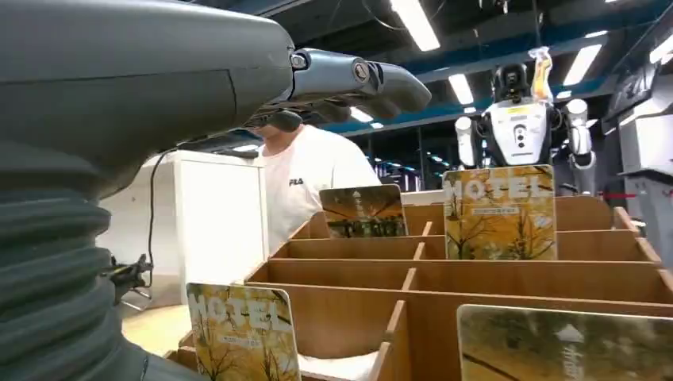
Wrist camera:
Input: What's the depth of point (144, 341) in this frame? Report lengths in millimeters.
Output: 407 millimeters.
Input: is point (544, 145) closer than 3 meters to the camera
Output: Yep.
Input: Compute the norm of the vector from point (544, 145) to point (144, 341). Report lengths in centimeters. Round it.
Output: 217 centimeters.
